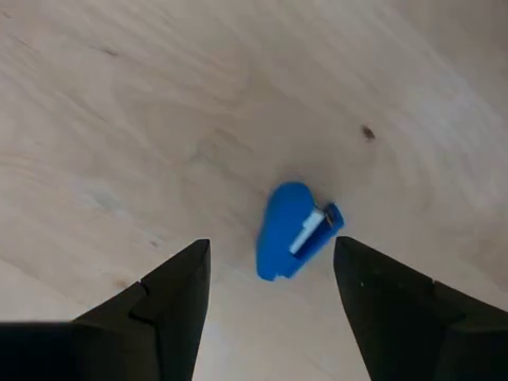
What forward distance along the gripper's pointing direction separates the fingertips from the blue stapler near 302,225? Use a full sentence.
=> The remaining forward travel before the fingers are even with the blue stapler near 302,225 is 2.0 centimeters.
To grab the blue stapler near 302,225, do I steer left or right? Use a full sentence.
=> With respect to the fingers, the blue stapler near 302,225 is located on the right.
